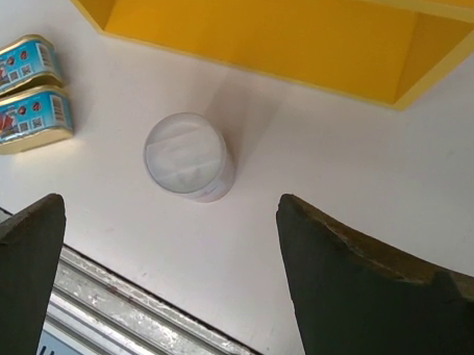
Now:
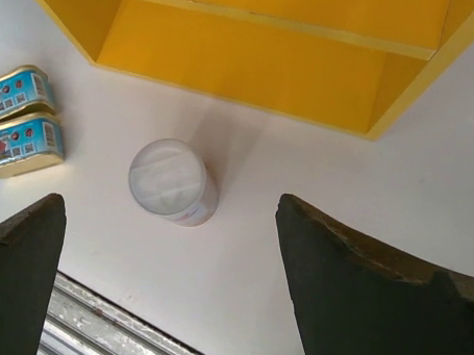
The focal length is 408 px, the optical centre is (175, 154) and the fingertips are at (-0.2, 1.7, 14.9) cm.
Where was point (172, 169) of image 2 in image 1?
[189, 145]
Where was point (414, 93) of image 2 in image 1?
[455, 59]
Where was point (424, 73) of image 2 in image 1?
[470, 37]
